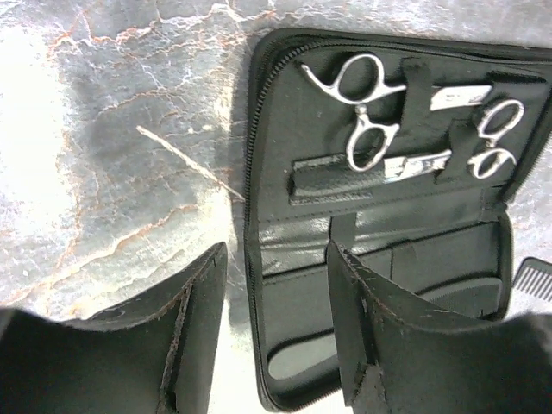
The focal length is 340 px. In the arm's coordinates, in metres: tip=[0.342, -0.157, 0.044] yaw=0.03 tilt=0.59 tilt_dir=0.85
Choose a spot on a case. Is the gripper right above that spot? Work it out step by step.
Case: pixel (432, 232)
Spot straight below the gripper: (254, 221)
Offset right in the image ≈ 0.136 m
Offset up in the image ≈ -0.041 m
Image right, in the arm's axes = (cos(yaw), sin(yaw)) = (cos(0.03), sin(0.03)) = (1.000, 0.030)
Image up, in the arm's axes = (-sin(yaw), cos(yaw)) = (-0.030, 1.000)
Move = offset right × image right + offset up × image up = 0.136 × (1.000, 0.030) + (-0.041) × (-0.030, 1.000) = (0.137, -0.037) m
Goal = tip + move = (0.342, -0.157) + (0.137, -0.037) = (0.479, -0.194) m
Distance to move = √(0.137² + (-0.037)²) = 0.142 m
Lined up (within 0.02 m)? 0.142 ≥ 0.02, so no
